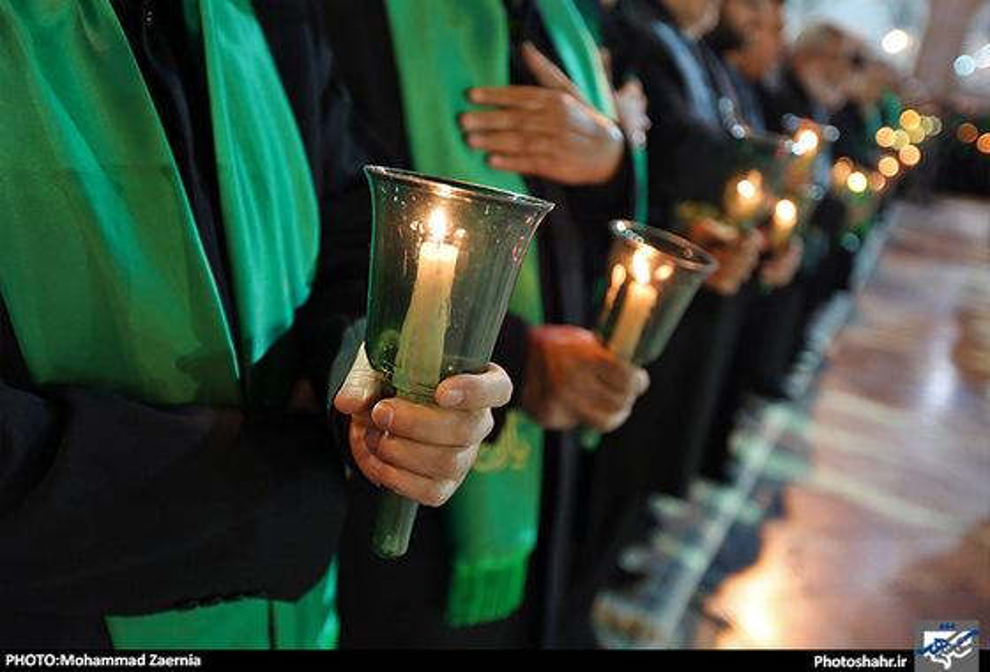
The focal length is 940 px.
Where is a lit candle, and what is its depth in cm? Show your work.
Position in the image: (428, 310)
Opposite edges: (416, 384), (442, 213)
Span in the image = sqrt((442 - 416)^2 + (384 - 213)^2) = 173 px
Real span: about 9.9 cm
Depth = focal length * real span / span in the image = 940 * 9.9 / 173 = 53.8 cm
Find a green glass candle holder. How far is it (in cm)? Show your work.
Position in the image: (437, 294)
Opposite edges: (384, 556), (458, 184)
Span in the image = sqrt((458 - 384)^2 + (556 - 184)^2) = 379 px
Real span: about 21.8 cm
Depth = focal length * real span / span in the image = 940 * 21.8 / 379 = 54.1 cm
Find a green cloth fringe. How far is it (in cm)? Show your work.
Position in the image: (487, 589)
Opposite edges: (448, 614), (527, 563)
Span in the image = sqrt((527 - 448)^2 + (614 - 563)^2) = 94 px
Real span: about 10.1 cm
Depth = focal length * real span / span in the image = 940 * 10.1 / 94 = 101.0 cm
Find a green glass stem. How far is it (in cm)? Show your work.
Position in the image: (396, 508)
Opposite edges: (388, 559), (416, 393)
Span in the image = sqrt((416 - 388)^2 + (559 - 393)^2) = 168 px
Real span: about 10.8 cm
Depth = focal length * real span / span in the image = 940 * 10.8 / 168 = 60.4 cm
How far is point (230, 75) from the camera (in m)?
0.688
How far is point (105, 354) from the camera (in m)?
0.652
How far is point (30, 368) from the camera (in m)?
0.629
